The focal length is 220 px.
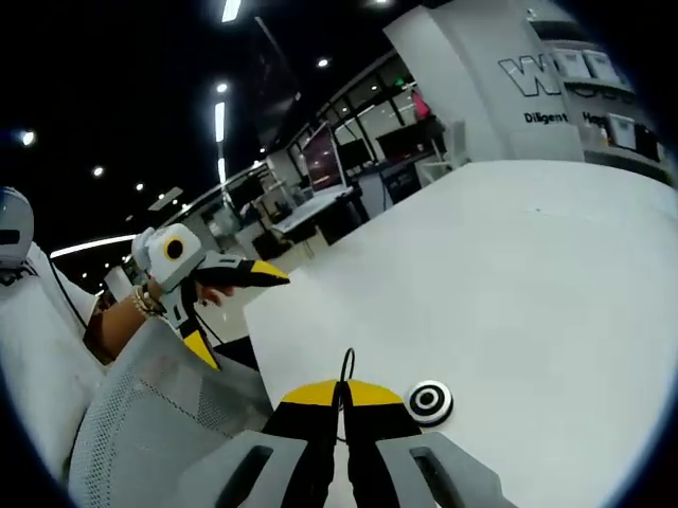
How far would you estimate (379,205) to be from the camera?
2106 millimetres

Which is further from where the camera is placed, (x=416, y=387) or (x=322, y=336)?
(x=322, y=336)

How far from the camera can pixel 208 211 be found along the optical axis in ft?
14.991

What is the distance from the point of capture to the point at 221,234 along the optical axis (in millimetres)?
4659

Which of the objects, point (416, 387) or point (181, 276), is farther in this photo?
point (181, 276)

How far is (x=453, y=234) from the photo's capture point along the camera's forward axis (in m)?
0.409

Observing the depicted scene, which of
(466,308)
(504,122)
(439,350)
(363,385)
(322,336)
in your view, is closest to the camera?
(363,385)

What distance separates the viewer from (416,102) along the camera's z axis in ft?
5.858

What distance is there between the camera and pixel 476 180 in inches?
25.47

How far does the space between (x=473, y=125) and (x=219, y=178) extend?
5270mm

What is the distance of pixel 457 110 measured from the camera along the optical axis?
1.495 metres

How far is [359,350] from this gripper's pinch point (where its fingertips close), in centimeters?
15.0

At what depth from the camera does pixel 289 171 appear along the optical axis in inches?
199.49

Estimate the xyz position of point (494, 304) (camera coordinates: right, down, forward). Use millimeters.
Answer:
(186, 44, 227)

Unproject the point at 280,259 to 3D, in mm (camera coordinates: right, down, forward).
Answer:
(-980, -141, 3480)

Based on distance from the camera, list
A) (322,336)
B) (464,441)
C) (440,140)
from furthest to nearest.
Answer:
(440,140)
(322,336)
(464,441)

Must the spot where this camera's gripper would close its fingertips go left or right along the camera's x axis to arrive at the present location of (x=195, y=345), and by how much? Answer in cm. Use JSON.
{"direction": "left", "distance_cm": 15.2}

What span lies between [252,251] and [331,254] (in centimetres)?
353.2

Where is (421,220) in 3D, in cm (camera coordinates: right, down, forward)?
(20.1, -12.2, 53.6)

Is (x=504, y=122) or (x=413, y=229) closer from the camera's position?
(x=413, y=229)

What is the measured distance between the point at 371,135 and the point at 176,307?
4.232 m

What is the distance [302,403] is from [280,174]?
18.747 feet

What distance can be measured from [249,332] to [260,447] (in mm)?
422

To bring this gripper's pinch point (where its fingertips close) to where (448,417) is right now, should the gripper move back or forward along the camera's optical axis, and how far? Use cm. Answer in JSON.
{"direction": "forward", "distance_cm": 2.1}

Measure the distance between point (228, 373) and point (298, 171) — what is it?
17.957ft

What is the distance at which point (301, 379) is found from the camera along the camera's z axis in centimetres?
26.3

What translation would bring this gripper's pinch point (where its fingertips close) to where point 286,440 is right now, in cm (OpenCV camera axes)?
(-2.0, -1.2, -7.6)
